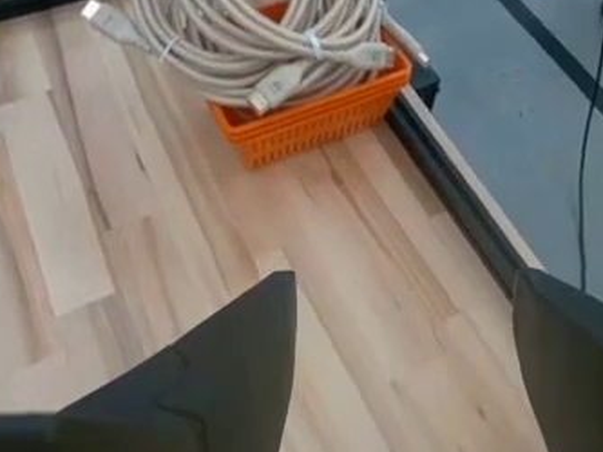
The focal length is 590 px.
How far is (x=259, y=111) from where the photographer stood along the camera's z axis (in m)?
0.401

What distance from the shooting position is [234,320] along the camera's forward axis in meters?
0.083

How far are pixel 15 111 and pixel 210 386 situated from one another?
509 millimetres

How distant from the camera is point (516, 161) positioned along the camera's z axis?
149.6 cm

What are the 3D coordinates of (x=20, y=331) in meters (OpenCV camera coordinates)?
(-0.186, 0.070, 0.416)

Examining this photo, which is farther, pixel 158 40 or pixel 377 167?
pixel 377 167

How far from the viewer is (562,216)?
141.7 cm

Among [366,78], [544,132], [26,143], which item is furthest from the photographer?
[544,132]

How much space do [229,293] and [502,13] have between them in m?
1.667

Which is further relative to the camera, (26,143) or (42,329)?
(26,143)

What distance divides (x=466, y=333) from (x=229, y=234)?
0.189m

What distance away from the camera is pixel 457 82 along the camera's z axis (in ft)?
5.337

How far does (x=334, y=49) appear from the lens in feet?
1.331

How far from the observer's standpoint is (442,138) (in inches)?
19.21

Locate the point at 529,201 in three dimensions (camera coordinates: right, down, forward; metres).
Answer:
(0.579, -0.062, 1.437)

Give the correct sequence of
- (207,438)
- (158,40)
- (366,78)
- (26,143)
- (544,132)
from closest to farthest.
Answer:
(207,438) → (158,40) → (366,78) → (26,143) → (544,132)

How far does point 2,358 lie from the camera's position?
0.407 m

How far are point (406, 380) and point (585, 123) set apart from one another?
142.1 cm

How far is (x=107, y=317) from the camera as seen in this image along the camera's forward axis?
42.1cm

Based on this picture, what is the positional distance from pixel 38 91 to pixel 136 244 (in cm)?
17.9

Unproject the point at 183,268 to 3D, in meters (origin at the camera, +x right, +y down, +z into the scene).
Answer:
(-0.083, 0.030, 0.438)

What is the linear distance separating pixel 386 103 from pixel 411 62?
1.52 inches

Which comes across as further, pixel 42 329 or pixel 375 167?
pixel 375 167
